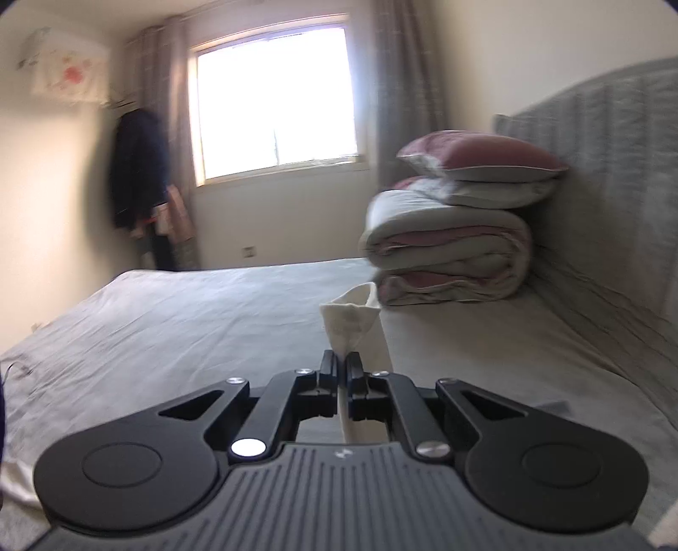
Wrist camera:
What's the camera depth reading for point <301, 181> in centimetres? Reply in plain English. Estimated at 232.4 cm.
For point <153, 362> and point <187, 520>, how much farther from the camera is the first in centimetres? Reply in plain English. 63.9 cm, approximately.
Say which is more distant from the camera: point <204, 62> or point <580, 168>. Reply in plain English. Point <204, 62>, I'd say.
For this photo, is point <181, 120> or point <432, 398> closer to the camera? Reply in plain English. Point <432, 398> is closest.
I'm wondering how far point <301, 181> is from point <580, 168>. (in centimetres) Reply in plain English. Best guess: 199.6 cm.
